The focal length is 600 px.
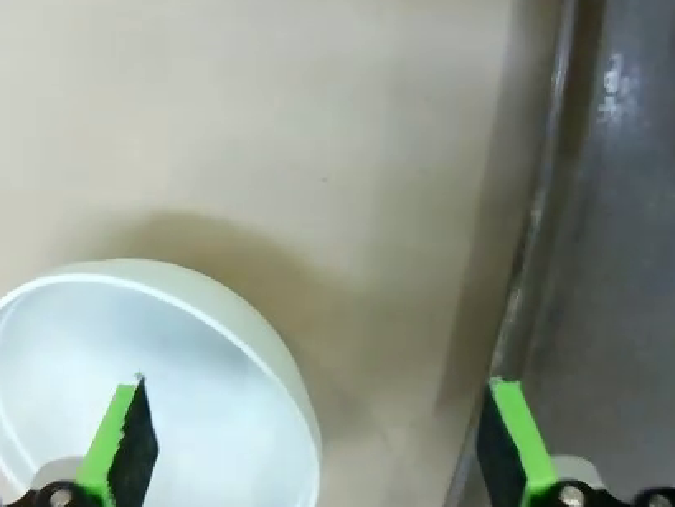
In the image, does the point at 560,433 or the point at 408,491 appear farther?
the point at 408,491

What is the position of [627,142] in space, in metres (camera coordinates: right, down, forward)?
(0.083, -0.031, 0.156)

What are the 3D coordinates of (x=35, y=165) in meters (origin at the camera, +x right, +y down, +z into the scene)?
(-0.103, -0.029, 0.185)

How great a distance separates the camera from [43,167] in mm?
185

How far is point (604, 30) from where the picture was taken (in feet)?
0.48

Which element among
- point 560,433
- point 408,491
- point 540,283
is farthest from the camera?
point 408,491

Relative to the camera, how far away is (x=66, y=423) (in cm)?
19.9

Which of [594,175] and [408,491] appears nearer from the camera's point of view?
[594,175]

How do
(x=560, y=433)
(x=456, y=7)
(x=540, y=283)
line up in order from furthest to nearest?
(x=560, y=433), (x=540, y=283), (x=456, y=7)

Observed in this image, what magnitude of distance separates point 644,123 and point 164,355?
174mm

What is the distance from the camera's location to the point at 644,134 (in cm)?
15.4

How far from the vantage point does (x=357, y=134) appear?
0.554ft

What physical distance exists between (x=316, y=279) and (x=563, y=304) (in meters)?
0.08

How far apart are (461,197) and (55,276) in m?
0.12

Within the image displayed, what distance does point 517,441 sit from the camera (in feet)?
0.36

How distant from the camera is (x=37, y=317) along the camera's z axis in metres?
0.18

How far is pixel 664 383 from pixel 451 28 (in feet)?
0.45

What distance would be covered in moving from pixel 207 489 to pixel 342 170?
129 mm

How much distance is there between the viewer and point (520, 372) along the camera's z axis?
0.610ft

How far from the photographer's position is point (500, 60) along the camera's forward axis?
0.16 metres

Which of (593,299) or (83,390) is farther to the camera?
(83,390)

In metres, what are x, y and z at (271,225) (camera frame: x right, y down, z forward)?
(-0.020, -0.009, 0.183)
